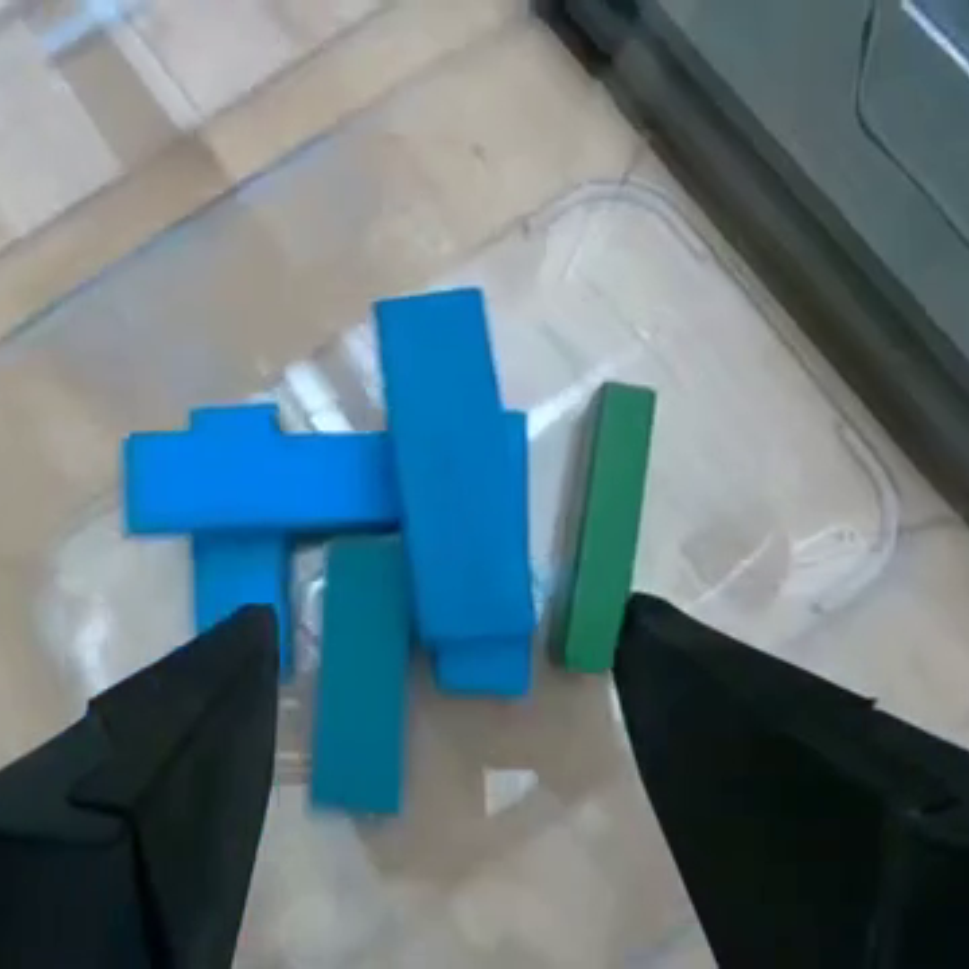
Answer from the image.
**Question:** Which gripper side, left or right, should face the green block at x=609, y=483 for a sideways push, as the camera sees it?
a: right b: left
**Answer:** a

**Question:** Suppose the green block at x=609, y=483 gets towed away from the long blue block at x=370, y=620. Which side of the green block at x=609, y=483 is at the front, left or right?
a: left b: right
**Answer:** b

